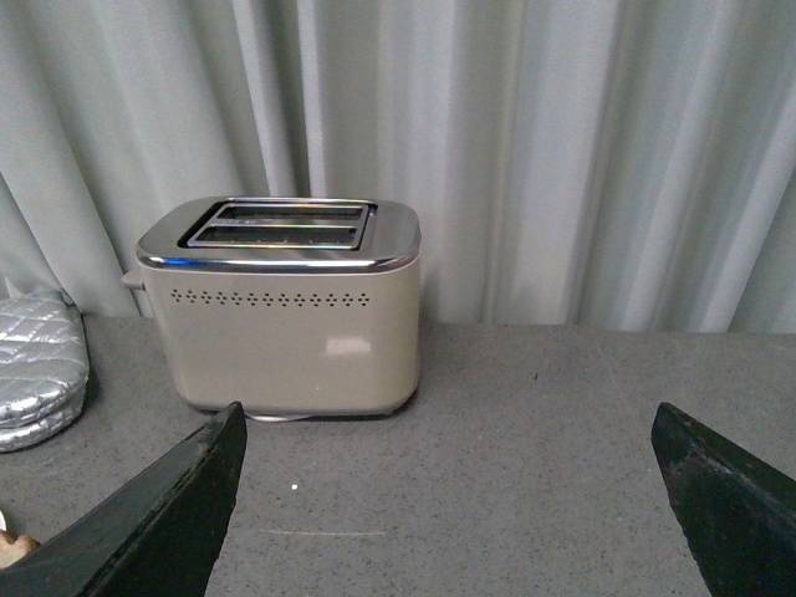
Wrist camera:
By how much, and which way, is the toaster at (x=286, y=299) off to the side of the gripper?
My estimate is 104 mm left.
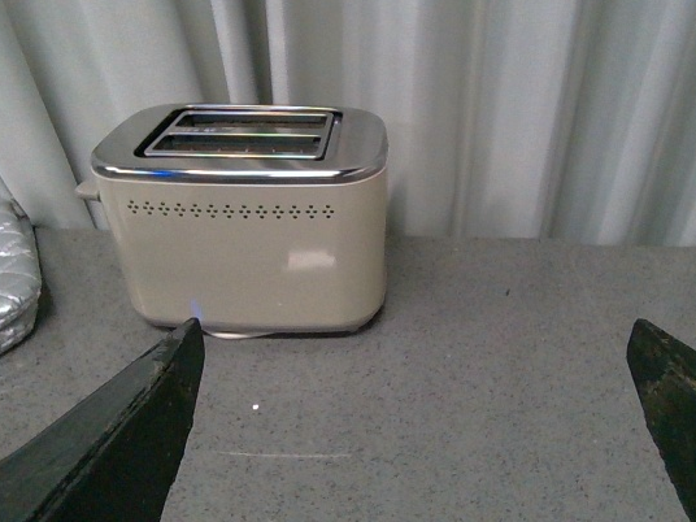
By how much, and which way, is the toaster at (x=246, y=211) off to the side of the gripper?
My estimate is 103 mm left.
